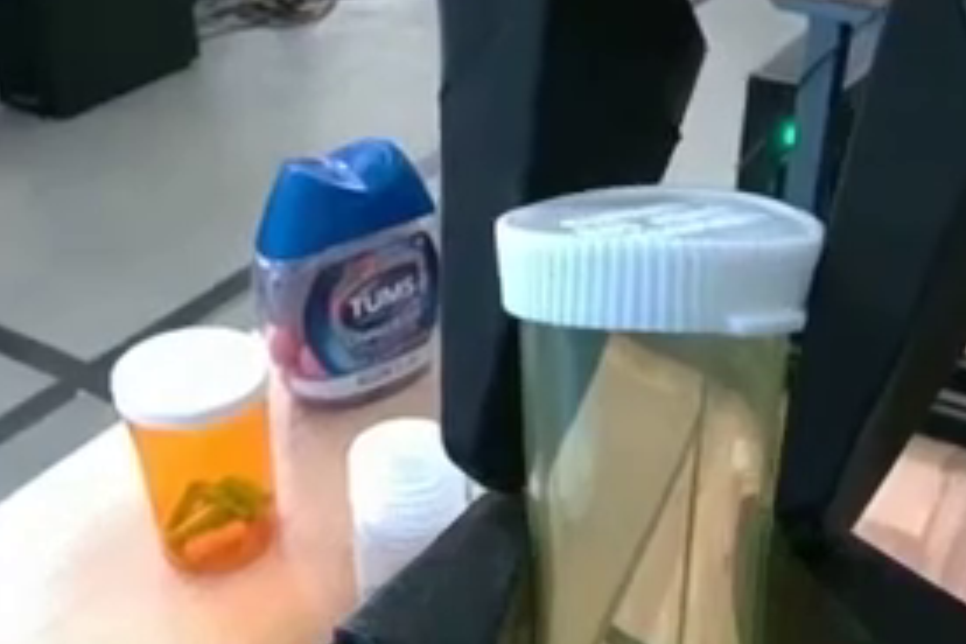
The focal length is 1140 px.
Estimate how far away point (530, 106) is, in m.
0.111
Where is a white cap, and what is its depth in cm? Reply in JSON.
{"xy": [624, 260], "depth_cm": 8.8}
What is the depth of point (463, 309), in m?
0.109
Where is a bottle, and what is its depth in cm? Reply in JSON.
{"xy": [351, 229], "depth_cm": 40.1}
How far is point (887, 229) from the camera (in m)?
0.095
